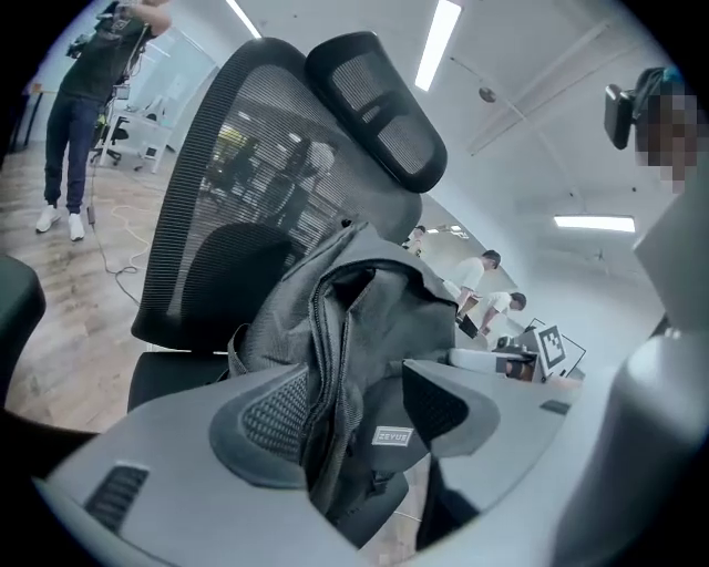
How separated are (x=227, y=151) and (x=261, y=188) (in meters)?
0.072

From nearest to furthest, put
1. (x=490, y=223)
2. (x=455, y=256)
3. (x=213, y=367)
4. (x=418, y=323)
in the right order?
(x=418, y=323) → (x=213, y=367) → (x=490, y=223) → (x=455, y=256)

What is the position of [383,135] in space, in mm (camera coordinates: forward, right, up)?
(268, 57, 295)

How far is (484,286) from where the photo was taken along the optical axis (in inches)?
130.77

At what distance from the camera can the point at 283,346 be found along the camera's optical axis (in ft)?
0.448

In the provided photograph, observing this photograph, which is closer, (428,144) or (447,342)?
(447,342)

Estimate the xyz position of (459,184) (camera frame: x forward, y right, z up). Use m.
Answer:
(2.568, 1.941, 1.853)

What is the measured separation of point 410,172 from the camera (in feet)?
1.074

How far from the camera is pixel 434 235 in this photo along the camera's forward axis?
12.804 ft

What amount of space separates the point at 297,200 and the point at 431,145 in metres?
0.326

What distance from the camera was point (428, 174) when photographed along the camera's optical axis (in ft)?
1.079

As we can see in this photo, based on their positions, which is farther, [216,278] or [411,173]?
[411,173]

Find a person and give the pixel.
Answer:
(94, 89)

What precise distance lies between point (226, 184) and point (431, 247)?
14.488 feet

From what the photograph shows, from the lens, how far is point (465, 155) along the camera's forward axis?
2375 millimetres

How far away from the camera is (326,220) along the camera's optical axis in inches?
11.67

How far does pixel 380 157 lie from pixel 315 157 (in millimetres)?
146

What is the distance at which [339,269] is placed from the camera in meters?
0.142
